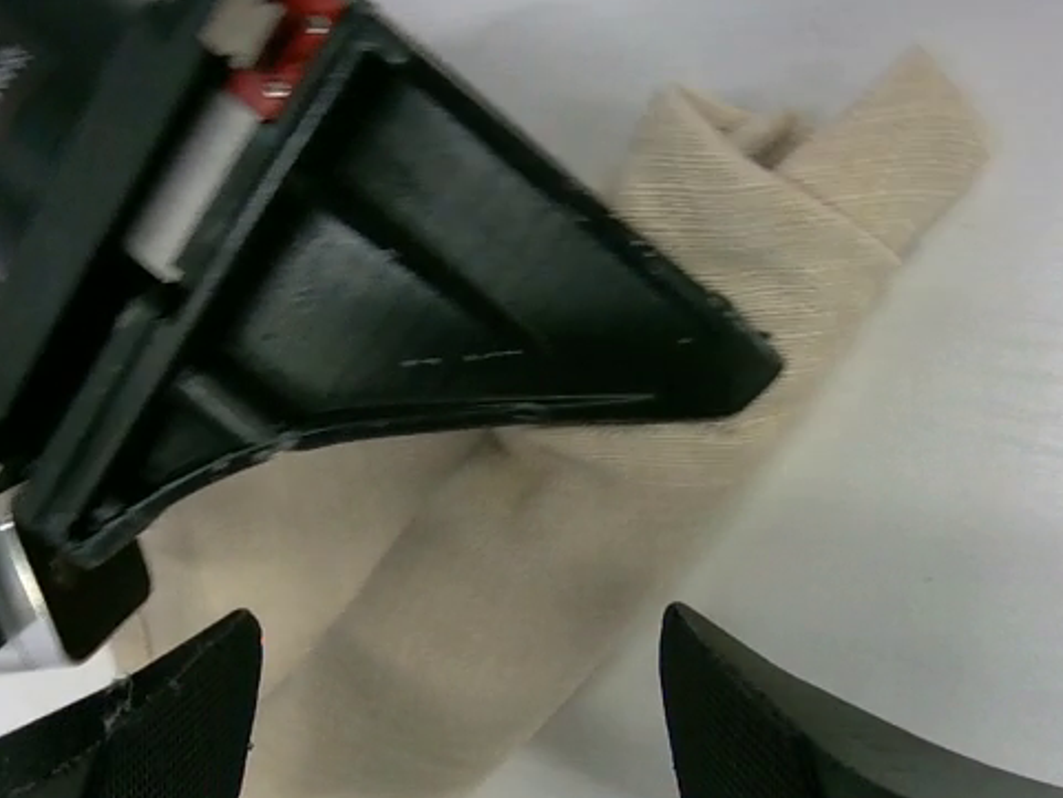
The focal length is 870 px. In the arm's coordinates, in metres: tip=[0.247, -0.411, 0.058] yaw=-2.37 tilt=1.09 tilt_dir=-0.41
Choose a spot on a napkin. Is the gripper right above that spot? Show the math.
Napkin: at (474, 580)
Where the gripper would land: (543, 619)
Offset right in the picture ~ -0.014 m
Offset up in the picture ~ 0.008 m
Picture right, in the arm's axes = (cos(yaw), sin(yaw)) = (cos(-2.37), sin(-2.37)) = (-0.717, -0.697)
Picture up, in the arm's axes = (-sin(yaw), cos(yaw)) = (0.697, -0.717)
Move = offset right * picture right + offset up * picture up = -0.014 * (-0.717, -0.697) + 0.008 * (0.697, -0.717) = (0.016, 0.004) m
Target = tip + move = (0.247, -0.411) + (0.016, 0.004) = (0.263, -0.407) m
Distance to move = sqrt(0.016**2 + 0.004**2) = 0.016 m
Lined up (within 0.02 m)? 0.016 < 0.02, so yes
